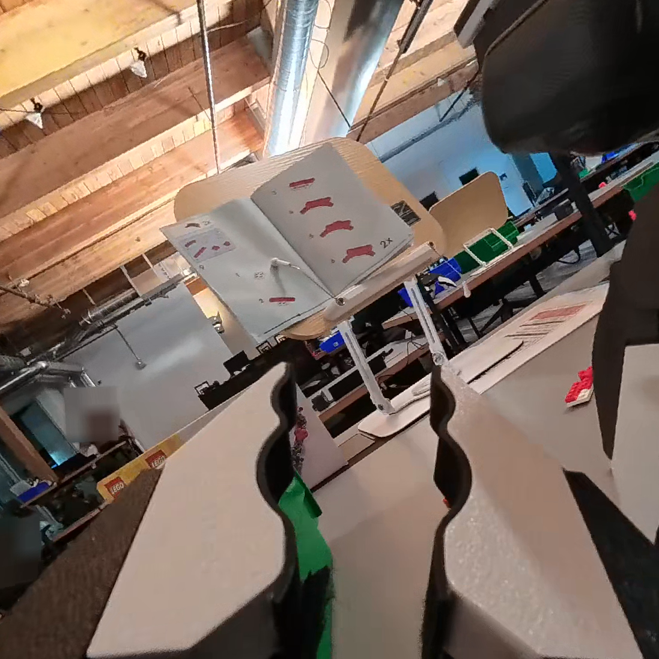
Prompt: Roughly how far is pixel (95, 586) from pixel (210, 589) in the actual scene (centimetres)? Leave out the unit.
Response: 1.7

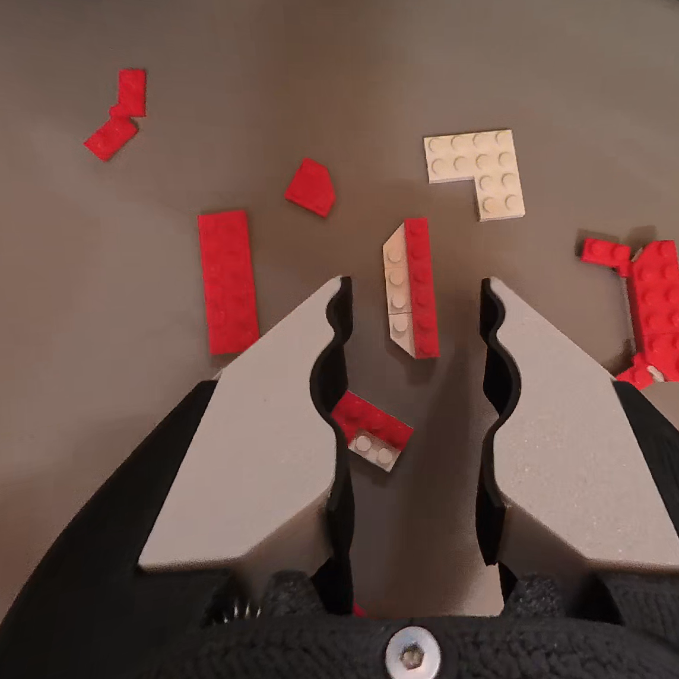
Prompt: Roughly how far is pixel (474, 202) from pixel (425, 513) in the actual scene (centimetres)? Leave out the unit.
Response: 10.9

